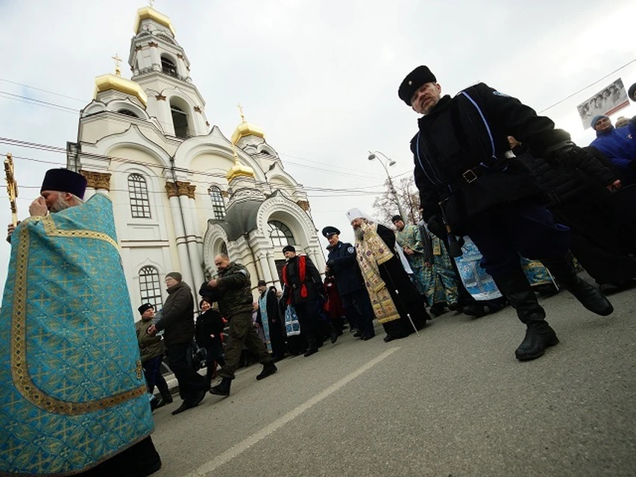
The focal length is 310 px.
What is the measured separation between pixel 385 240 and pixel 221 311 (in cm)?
271

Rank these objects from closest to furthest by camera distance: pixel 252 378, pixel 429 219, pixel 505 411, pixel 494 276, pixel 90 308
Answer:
pixel 505 411, pixel 90 308, pixel 494 276, pixel 429 219, pixel 252 378

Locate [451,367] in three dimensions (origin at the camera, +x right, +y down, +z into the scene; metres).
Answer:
(0.93, 0.90, 2.13)

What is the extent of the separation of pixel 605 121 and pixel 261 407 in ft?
19.9

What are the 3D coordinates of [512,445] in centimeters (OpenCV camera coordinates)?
(67, 71, 104)

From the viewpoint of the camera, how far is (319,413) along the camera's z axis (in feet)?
6.72

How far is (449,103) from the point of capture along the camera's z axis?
7.23 feet

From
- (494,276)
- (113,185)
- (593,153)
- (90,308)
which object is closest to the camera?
(90,308)

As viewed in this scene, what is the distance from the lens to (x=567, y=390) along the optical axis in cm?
129

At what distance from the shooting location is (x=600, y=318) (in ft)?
7.01

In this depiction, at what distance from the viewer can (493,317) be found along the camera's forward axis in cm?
362

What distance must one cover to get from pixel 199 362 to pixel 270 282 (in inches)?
239

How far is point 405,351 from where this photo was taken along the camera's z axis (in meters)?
3.24

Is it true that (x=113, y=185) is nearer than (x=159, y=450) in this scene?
No

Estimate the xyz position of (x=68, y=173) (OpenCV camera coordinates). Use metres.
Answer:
(-1.90, -0.50, 2.38)

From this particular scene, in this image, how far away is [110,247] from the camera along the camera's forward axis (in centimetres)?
218

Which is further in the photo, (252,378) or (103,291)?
(252,378)

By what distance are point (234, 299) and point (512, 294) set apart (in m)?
3.48

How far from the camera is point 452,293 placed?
4.76 meters

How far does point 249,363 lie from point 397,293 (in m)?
5.39

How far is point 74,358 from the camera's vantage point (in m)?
1.73

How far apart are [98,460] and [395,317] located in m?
3.52

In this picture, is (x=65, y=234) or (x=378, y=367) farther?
(x=378, y=367)
